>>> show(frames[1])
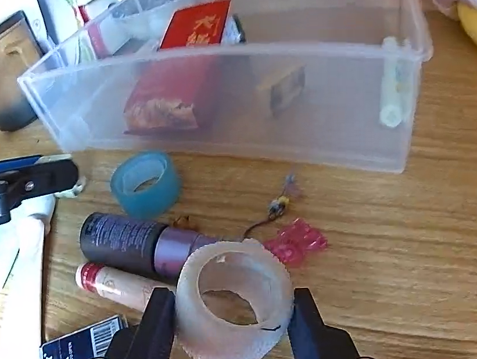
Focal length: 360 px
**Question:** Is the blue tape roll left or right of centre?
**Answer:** left

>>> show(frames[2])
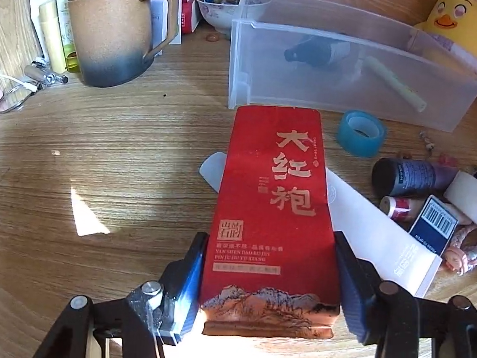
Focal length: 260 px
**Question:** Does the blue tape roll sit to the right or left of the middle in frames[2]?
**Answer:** right

